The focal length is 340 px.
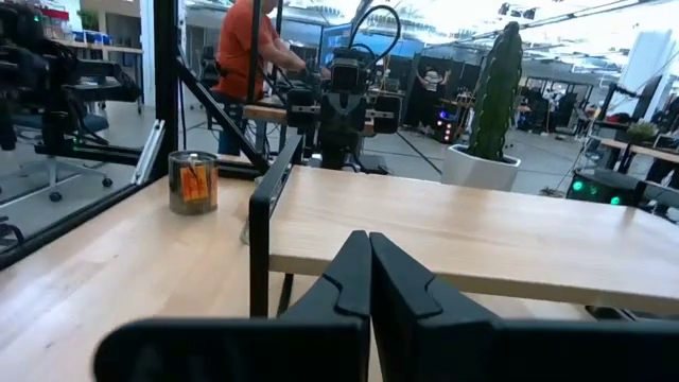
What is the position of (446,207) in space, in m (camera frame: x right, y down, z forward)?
(0.099, 0.015, 0.318)

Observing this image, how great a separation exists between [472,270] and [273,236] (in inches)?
4.93

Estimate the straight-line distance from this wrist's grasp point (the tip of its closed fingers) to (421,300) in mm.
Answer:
45

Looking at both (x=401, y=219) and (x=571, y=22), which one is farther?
(x=571, y=22)

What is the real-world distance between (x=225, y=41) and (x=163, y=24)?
146.2 cm

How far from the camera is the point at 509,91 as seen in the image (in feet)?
1.977

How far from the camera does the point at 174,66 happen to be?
0.686m

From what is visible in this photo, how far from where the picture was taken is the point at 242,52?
2.005 meters

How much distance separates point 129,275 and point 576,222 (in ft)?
1.570

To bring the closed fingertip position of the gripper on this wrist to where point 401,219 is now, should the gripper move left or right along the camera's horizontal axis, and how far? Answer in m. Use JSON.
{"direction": "right", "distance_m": 0.040}

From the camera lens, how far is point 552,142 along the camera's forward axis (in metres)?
5.090

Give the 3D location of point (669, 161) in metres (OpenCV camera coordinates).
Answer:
(2.692, -0.238, 2.769)

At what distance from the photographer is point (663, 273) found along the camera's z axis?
245 millimetres

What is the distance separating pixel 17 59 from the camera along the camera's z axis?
0.558m

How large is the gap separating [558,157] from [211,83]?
4860mm

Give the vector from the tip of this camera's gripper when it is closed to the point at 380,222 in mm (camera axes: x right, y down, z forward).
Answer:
(21, 5, 153)

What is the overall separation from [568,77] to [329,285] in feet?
19.080

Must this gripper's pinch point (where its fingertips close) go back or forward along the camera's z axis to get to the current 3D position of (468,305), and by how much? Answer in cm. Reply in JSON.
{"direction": "back", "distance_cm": 4.6}

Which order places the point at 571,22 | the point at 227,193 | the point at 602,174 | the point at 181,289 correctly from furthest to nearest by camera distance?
1. the point at 571,22
2. the point at 602,174
3. the point at 227,193
4. the point at 181,289

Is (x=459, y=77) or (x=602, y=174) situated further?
(x=459, y=77)

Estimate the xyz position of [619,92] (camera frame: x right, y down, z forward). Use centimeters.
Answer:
(284.7, -99.7, 345.6)

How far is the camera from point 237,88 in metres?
2.077

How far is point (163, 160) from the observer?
716 millimetres

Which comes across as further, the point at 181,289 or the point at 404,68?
the point at 404,68

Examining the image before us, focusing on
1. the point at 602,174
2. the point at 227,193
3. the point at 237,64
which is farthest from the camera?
the point at 602,174

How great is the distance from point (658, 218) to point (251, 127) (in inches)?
75.78

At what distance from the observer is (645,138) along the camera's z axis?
9.491ft
